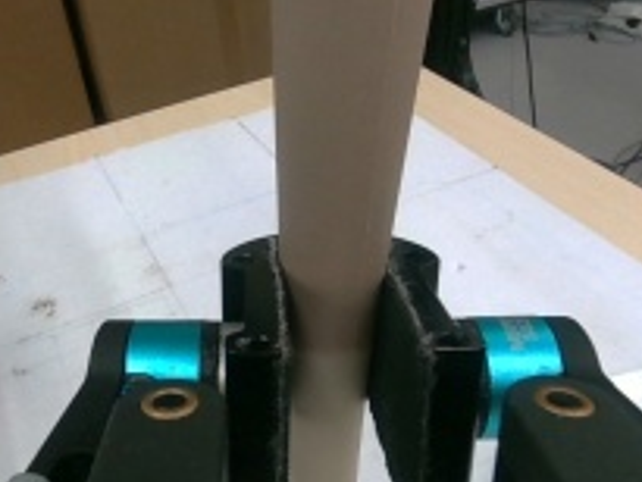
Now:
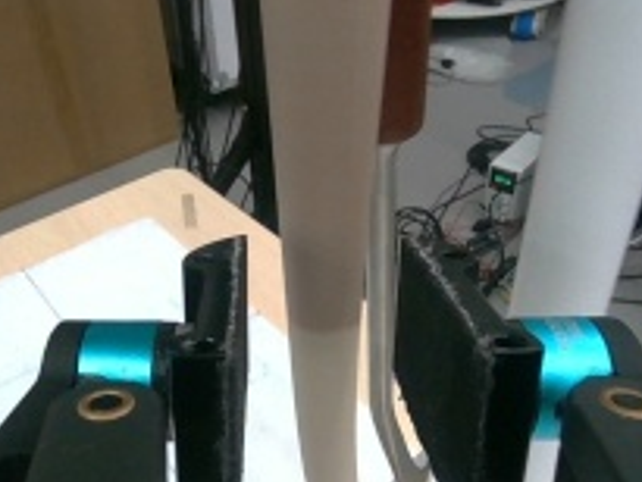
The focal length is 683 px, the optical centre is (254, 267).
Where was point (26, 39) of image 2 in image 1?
out of view
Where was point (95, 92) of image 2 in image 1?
[260, 24]
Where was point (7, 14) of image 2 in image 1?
out of view
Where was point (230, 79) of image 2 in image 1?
hidden
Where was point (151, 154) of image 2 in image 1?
hidden
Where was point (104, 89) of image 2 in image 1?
[269, 21]
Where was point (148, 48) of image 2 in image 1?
out of view
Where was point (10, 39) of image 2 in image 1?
out of view
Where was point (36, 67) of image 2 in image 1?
out of view
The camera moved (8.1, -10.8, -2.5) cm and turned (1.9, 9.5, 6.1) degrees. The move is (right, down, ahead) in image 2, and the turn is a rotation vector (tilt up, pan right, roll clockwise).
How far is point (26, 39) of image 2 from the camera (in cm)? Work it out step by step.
Same point in image 1: out of view, so can't triangulate
Depth ≈ 180.0 cm
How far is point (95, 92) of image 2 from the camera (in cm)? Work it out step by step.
Same point in image 1: (260, 24)
Lens distortion: small
Corrected for the turn = (260, 24) rotated by (-1.9, -9.5, -6.1) degrees = (122, 52)
Shift in y = 52 − 92 = -40 px
Pixels from centre = 52 − 267 = -215 px
Depth = (focal length × move down − pixels from centre × move ahead) ÷ shift = (683 × (-10.8) − (-215) × (-2.5)) ÷ (-40) = (-7376.4 − 537.5) ÷ (-40) = -7913.9 ÷ (-40) = 197.8 cm
